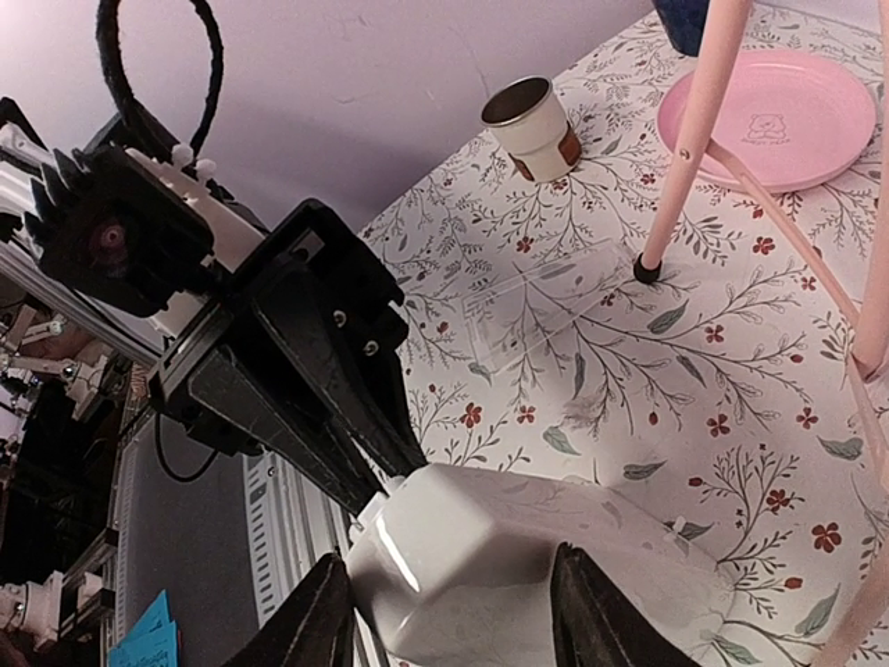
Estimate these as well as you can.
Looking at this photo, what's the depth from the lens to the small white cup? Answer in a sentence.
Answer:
In camera coordinates, the small white cup has a depth of 38.2 centimetres.
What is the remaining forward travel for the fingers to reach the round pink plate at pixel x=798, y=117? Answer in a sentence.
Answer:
To be level with the round pink plate, the gripper must still advance 28.4 centimetres.
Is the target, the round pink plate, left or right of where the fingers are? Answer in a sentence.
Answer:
Measured against the claw, the round pink plate lies right.
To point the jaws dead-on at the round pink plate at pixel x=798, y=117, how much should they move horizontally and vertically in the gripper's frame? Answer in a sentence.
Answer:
It's 30.0 centimetres to the right and 12.5 centimetres up in the gripper's frame.
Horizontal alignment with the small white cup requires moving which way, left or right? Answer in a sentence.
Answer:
In this image, the small white cup sits on the gripper's right.
